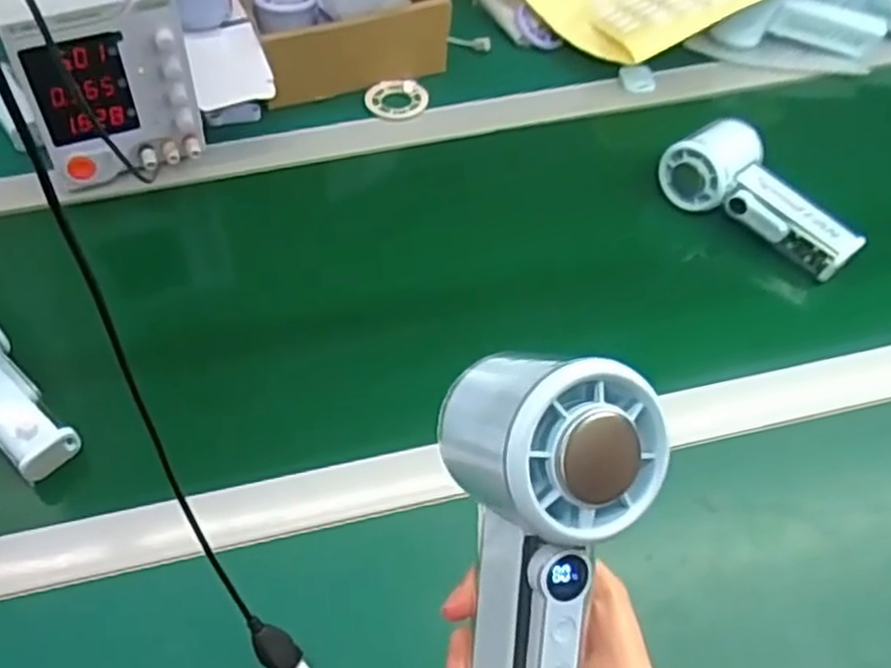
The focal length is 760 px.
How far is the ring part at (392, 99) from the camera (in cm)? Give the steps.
Edges: (364, 102), (429, 98)
Real size ≈ 6.1 cm
Size in the image = sqrt((429 - 364)^2 + (102 - 98)^2) = 65 px
Depth = focal length * real size / size in the image = 760 * 6.1 / 65 = 71.3 cm
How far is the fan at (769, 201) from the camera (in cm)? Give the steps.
Edges: (684, 138), (827, 281)
Real size ≈ 15.7 cm
Size in the image = sqrt((827 - 684)^2 + (281 - 138)^2) = 202 px
Depth = focal length * real size / size in the image = 760 * 15.7 / 202 = 59.1 cm
